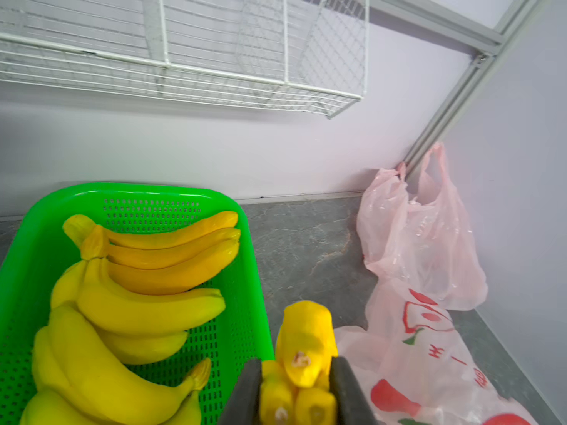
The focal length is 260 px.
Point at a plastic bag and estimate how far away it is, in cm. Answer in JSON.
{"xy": [430, 395], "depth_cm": 22.3}
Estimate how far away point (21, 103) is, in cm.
33.3
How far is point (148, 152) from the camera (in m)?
0.441
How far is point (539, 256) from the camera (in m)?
0.538
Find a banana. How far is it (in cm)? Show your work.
Pixel: (138, 403)
Edge pixels: (51, 347), (183, 398)
Span in pixels = sqrt((183 - 51)^2 + (398 - 347)^2) = 142 px
Real span: about 13.2 cm
Distance from the camera = focal length * real span / span in pixels = 260 * 13.2 / 142 = 24.2 cm
